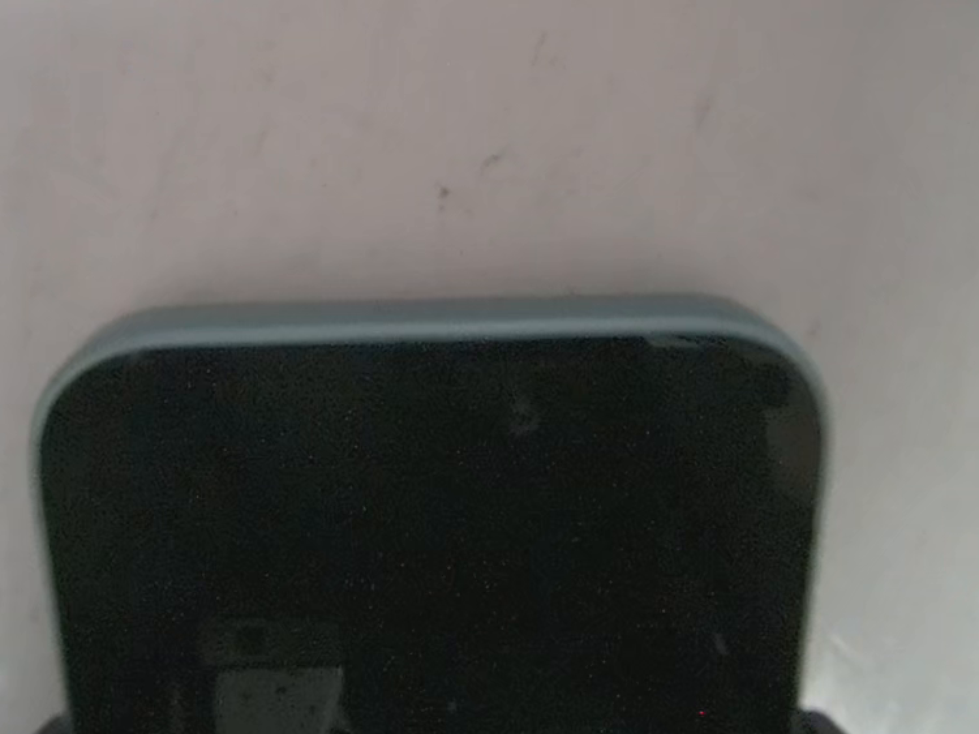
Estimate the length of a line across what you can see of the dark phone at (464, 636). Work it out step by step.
Physical span ≈ 6.9 cm
Edge pixels: (59, 636), (804, 636)
Apparent span = 804 - 59 = 745 px
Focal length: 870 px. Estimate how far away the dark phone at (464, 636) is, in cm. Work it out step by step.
Distance = focal length * physical span / apparent span = 870 * 6.9 / 745 = 8.1 cm
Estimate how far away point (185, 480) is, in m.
0.08
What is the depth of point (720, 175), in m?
0.08
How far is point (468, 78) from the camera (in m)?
0.08
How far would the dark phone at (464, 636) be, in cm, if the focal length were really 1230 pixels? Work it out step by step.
Distance = focal length * physical span / apparent span = 1230 * 6.9 / 745 = 11.4 cm
